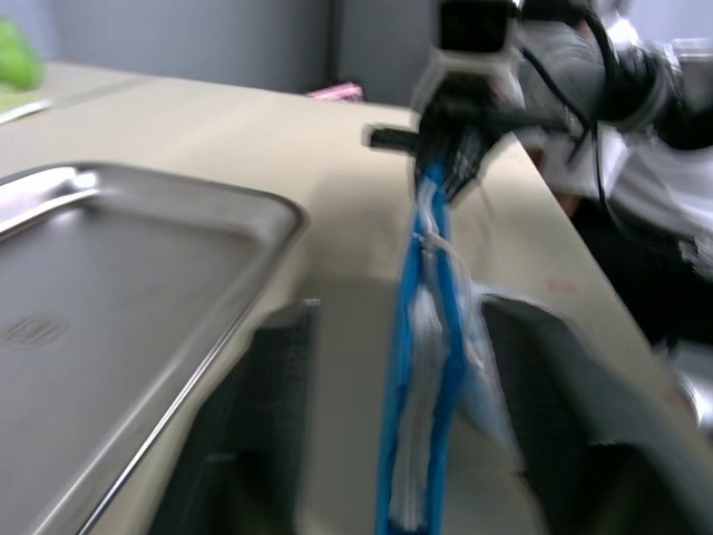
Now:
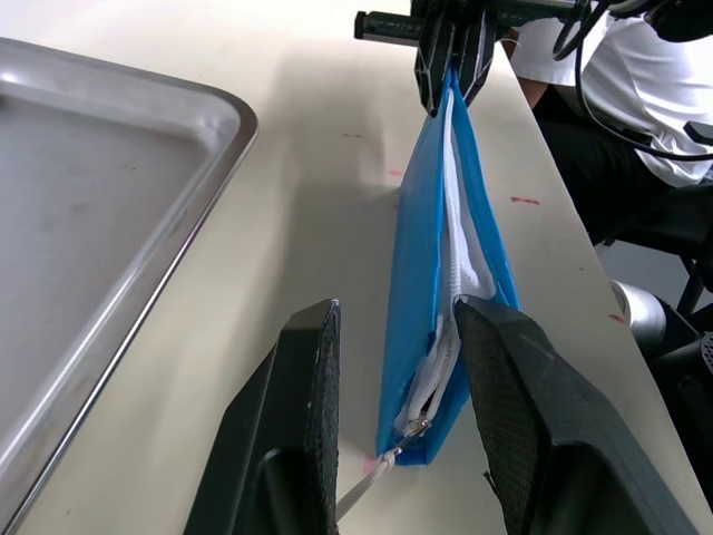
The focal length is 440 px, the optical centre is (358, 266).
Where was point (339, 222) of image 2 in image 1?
[379, 304]
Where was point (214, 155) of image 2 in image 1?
[268, 247]
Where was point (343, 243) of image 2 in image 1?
[383, 322]
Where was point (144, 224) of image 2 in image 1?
[203, 303]
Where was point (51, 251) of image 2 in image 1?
[123, 323]
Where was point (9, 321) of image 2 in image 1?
[80, 379]
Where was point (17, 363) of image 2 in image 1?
[81, 415]
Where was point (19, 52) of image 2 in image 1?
[120, 172]
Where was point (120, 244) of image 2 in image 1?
[182, 319]
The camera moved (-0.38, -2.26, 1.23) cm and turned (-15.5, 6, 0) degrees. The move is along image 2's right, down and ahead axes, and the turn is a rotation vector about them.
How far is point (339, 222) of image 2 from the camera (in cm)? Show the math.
Same point in image 1: (379, 304)
Lens distortion: small
Without the rotation = (379, 304) rotated by (15.5, -6, 0) degrees = (333, 184)
Parallax in y = 184 - 222 = -38 px
Pixels from centre = 184 - 266 = -82 px
Depth = (focal length × move down - pixels from centre × move ahead) / parallax = (440 × (-2.26) - (-82) × 1.23) / (-38) = (-994.4 - (-100.86)) / (-38) = -893.54 / (-38) = 23.5 cm
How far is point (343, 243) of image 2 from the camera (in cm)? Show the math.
Same point in image 1: (383, 322)
Lens distortion: small
Without the rotation = (383, 322) rotated by (15.5, -6, 0) degrees = (337, 202)
Parallax in y = 202 - 243 = -41 px
Pixels from centre = 202 - 266 = -64 px
Depth = (focal length × move down - pixels from centre × move ahead) / parallax = (440 × (-2.26) - (-64) × 1.23) / (-41) = (-994.4 - (-78.72)) / (-41) = -915.68 / (-41) = 22.3 cm
